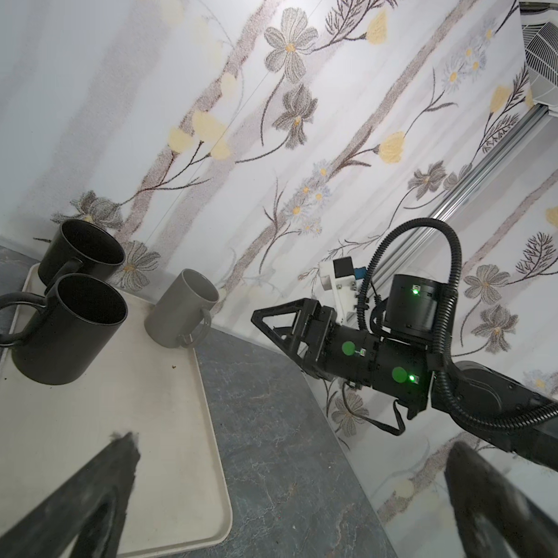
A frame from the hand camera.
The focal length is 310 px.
[request] Determine the vector, in centimetres, from the camera's origin to the handle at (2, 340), with components along x right, y down, z forward.
[reply] (-30.7, 6.4, 33.1)
